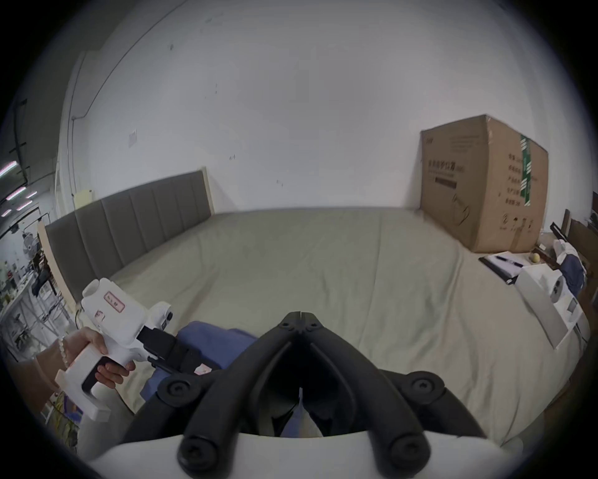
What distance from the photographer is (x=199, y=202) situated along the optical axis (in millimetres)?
1135

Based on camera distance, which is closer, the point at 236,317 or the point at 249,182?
the point at 236,317

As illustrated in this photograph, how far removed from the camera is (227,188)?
1218 millimetres

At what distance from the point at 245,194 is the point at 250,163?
225 millimetres

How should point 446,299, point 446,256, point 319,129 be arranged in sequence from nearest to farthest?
point 446,299
point 446,256
point 319,129

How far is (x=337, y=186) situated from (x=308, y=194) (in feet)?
0.632

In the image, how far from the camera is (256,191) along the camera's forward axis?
118.5 centimetres

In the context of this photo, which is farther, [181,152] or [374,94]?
[181,152]

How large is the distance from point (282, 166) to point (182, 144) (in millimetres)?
915

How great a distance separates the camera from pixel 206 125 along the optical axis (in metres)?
1.034

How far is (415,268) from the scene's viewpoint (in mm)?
425

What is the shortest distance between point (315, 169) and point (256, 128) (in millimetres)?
481

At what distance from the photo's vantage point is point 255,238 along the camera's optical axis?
2.353ft

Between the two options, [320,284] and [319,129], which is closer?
[320,284]

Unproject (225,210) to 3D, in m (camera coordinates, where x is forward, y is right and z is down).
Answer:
(1.295, -0.576, -0.233)

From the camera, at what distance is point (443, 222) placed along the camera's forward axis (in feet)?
2.194

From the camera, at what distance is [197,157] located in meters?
1.153

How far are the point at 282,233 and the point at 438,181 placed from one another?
2.726 feet

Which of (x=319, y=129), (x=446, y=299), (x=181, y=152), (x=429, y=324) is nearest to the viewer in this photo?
(x=429, y=324)

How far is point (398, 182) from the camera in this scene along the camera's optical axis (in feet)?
3.137

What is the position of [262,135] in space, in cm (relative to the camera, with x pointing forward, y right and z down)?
(101.5, -23.8, -68.1)

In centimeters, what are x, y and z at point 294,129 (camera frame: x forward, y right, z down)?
(96.2, -2.7, -68.4)

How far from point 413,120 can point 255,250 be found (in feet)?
3.770
